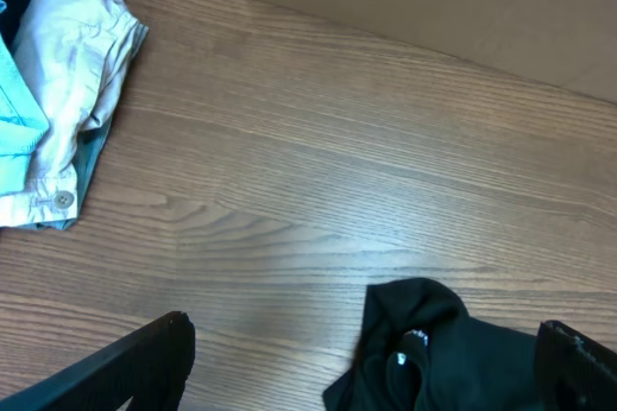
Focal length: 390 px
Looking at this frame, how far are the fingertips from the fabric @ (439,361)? Something like 35.4cm.
